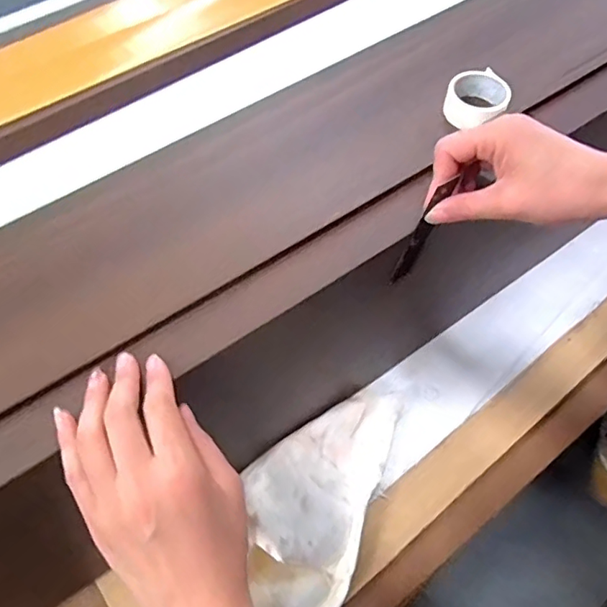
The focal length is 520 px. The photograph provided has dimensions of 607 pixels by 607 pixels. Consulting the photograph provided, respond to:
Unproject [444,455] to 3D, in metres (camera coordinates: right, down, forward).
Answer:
(0.165, 0.177, 0.611)

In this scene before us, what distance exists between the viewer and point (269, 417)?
2.008ft

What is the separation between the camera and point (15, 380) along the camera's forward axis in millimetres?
737

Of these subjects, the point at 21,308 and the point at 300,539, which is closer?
the point at 300,539

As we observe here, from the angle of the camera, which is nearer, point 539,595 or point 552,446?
point 552,446

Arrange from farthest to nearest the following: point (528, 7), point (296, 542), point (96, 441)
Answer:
1. point (528, 7)
2. point (296, 542)
3. point (96, 441)

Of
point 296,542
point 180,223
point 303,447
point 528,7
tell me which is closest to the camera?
point 296,542

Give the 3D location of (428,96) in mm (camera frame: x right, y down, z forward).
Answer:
(231, -380, 963)

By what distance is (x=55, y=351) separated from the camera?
77.5cm

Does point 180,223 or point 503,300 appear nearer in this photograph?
point 503,300

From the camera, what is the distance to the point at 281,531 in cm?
51.5

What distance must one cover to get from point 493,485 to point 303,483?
235 millimetres

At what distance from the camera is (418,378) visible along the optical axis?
0.656m

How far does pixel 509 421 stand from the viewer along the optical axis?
24.93 inches

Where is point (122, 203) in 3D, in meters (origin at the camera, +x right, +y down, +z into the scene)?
(-0.271, -0.150, 0.785)

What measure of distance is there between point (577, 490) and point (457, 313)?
0.380 m

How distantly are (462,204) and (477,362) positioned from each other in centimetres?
36.0

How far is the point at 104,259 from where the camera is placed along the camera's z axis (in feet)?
2.609

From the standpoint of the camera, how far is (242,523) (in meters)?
0.298

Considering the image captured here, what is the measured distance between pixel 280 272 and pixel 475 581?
0.607m

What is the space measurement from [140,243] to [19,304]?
0.191 m

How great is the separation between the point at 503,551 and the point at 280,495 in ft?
1.349

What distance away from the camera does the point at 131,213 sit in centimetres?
79.6
